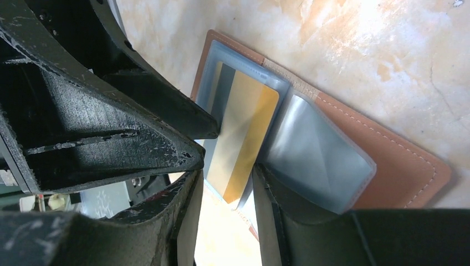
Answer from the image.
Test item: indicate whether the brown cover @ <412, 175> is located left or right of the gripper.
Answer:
right
